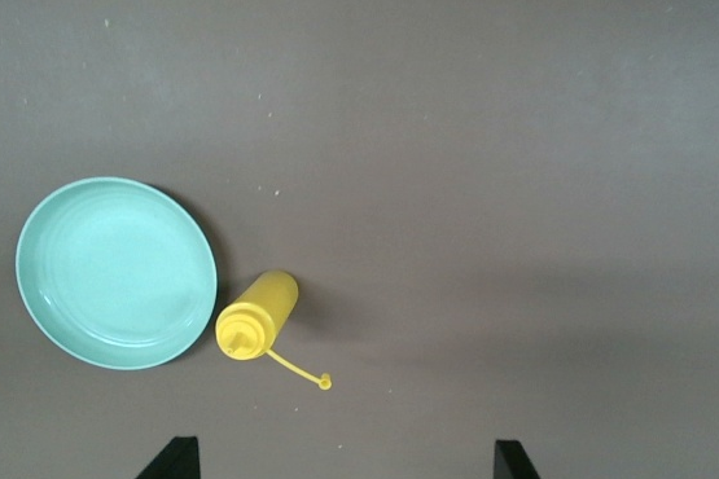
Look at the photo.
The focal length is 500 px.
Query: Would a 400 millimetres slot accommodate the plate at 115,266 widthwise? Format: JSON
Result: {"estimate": true}
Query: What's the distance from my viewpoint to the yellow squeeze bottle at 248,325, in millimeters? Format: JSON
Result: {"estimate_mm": 383}
